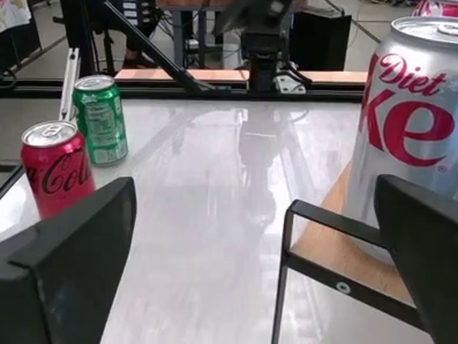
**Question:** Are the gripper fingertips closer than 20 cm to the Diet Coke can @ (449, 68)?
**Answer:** yep

